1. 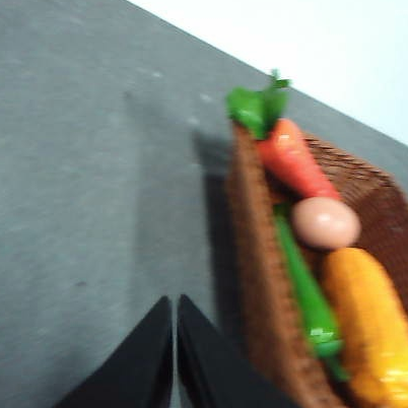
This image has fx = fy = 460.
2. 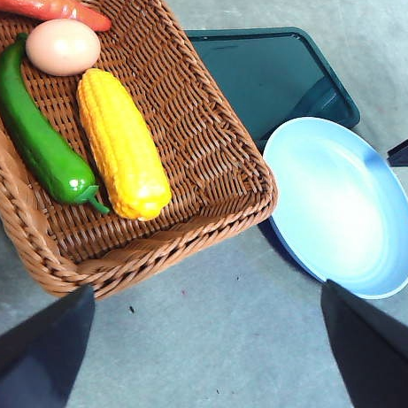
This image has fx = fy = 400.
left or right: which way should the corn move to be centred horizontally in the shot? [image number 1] left
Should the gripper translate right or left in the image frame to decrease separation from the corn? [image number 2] left
